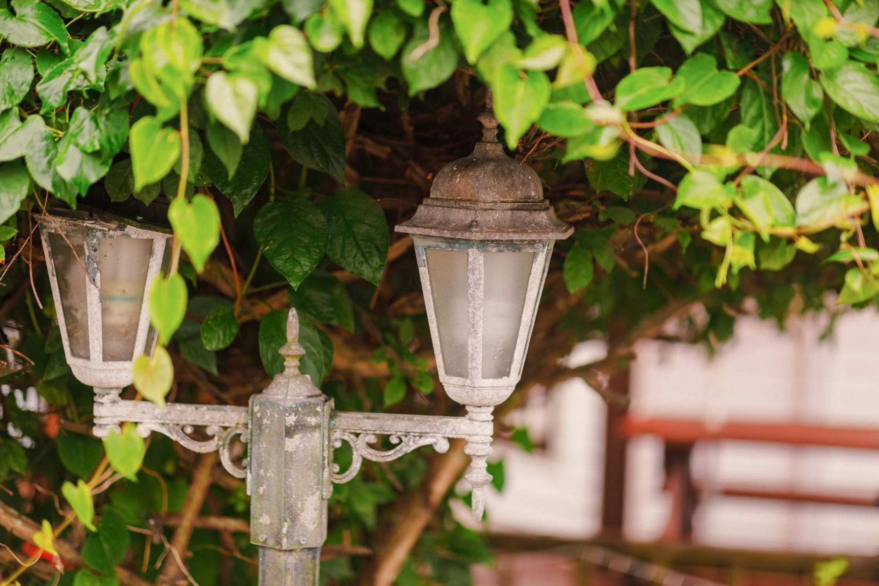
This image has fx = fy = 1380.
How far off is the metal crossbar arm at (407, 436) from whoever took this picture? Tell me briefly.
=> Looks like 1.59 m.
How far off is the rusty metal cap from whoever took this picture? Tell me briefly.
=> Looks like 1.49 m.
How far off is the ornamental scrollwork bracket at (180, 425) from whoever took this picture? Tell me briefly.
=> Looks like 1.63 m.
How far off is the lamp post column from whoever took this picture? Tell me briefly.
=> Looks like 1.59 m.
How far off is the lantern at (483, 279) from whoever took this picture? Tell me briefly.
=> Looks like 1.50 m.
How far off is pixel (195, 5) from whoever took this picture? Tell me briefly.
=> Looks like 1.26 m.
